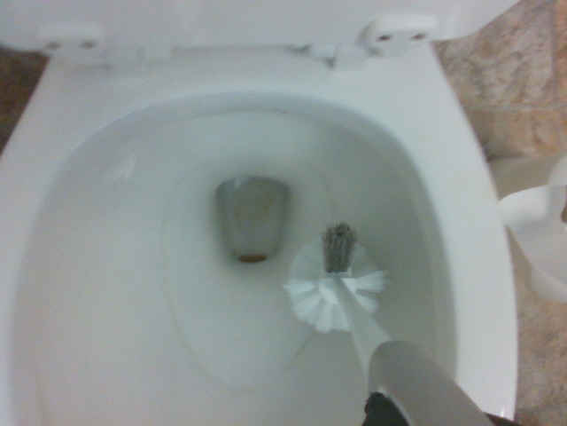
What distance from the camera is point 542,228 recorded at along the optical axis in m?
0.662

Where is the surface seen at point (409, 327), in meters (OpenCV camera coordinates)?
(0.090, 0.086, 0.391)

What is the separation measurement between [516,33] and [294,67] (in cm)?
53.6

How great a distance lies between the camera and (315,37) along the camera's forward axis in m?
0.310

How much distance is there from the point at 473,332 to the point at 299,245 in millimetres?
241

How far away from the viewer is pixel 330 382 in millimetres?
465

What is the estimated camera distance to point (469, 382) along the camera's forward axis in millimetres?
334

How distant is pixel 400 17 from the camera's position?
0.958 ft

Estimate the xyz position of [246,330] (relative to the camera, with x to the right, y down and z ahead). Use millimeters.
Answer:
(-37, 118, 519)

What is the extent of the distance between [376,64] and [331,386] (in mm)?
269

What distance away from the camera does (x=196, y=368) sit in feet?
1.599

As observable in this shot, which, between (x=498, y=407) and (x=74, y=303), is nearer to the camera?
(x=498, y=407)

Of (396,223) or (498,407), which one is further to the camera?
(396,223)

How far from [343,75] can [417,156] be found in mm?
72

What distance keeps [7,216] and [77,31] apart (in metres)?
0.127

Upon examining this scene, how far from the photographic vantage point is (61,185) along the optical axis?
1.154 ft

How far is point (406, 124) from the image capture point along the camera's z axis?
353 millimetres

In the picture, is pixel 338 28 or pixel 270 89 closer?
pixel 338 28

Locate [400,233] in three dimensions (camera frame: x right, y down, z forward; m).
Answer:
(0.086, 0.019, 0.399)

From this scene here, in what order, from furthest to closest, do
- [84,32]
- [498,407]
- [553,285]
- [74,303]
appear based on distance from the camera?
[553,285]
[74,303]
[498,407]
[84,32]

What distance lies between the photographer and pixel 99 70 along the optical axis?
13.72 inches

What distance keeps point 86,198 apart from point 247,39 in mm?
173

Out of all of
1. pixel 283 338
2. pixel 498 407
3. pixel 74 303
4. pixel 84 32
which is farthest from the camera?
pixel 283 338
